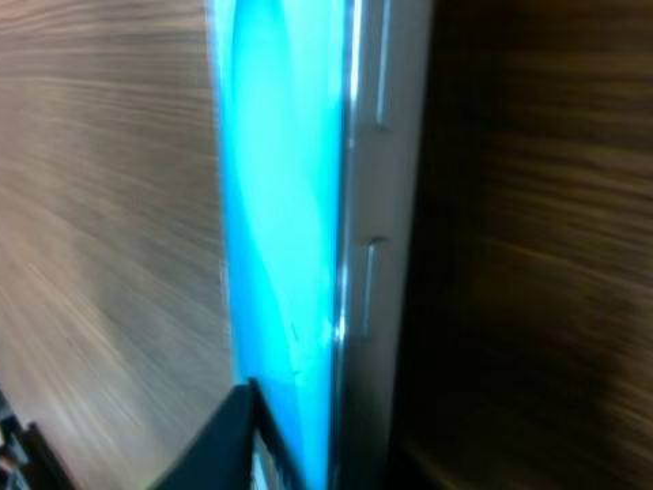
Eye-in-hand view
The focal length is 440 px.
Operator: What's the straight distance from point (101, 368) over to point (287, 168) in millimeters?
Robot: Approximately 209 mm.
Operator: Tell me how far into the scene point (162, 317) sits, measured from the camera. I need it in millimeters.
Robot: Approximately 160 mm.
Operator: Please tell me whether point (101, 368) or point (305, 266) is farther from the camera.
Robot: Point (101, 368).
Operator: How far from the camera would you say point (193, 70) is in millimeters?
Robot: Approximately 112 mm.
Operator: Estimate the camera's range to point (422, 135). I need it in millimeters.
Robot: Approximately 75 mm.
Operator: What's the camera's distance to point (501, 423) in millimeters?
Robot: Approximately 79 mm.
